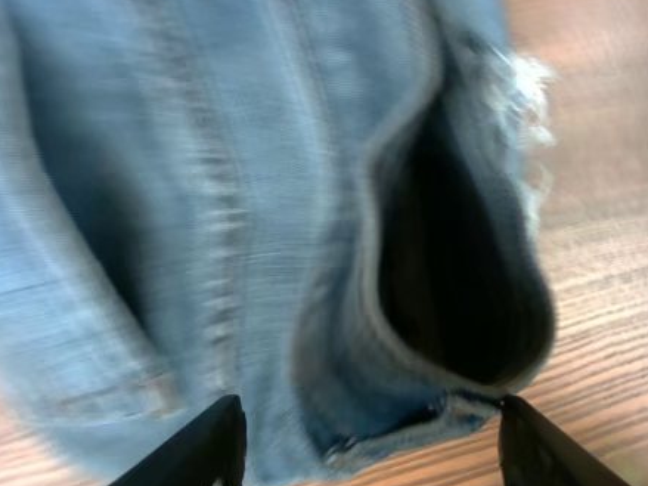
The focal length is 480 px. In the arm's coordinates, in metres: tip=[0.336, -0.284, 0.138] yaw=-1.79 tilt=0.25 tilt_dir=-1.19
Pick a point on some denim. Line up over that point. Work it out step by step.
Denim: at (173, 138)
Where the gripper would land: (318, 246)
Gap right in the image ≈ -0.055 m
Gap up in the image ≈ 0.045 m
Image right, in the arm's axes = (cos(yaw), sin(yaw)) = (cos(-1.79), sin(-1.79)) = (-0.217, -0.976)
Image up, in the arm's axes = (-sin(yaw), cos(yaw)) = (0.976, -0.217)
Move = gap right × image right + gap up × image up = -0.055 × (-0.217, -0.976) + 0.045 × (0.976, -0.217) = (0.056, 0.044) m
Goal = tip + move = (0.336, -0.284) + (0.056, 0.044) = (0.392, -0.240) m
Distance to move = √(0.056² + 0.044²) = 0.071 m
Lined up already (within 0.02 m)? 0.071 ≥ 0.02, so no
